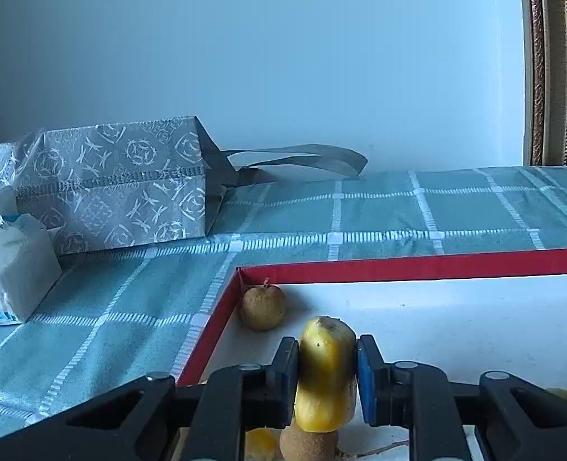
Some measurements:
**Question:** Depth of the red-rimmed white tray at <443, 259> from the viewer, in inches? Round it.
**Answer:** 10 in.

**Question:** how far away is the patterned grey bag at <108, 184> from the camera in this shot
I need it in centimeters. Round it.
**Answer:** 40 cm.

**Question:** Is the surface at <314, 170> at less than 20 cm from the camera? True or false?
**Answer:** False.

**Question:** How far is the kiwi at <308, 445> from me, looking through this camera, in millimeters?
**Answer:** 160 mm.

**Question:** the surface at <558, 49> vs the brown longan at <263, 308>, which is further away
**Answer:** The surface at <558, 49>.

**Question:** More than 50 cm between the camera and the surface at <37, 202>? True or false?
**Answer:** False.

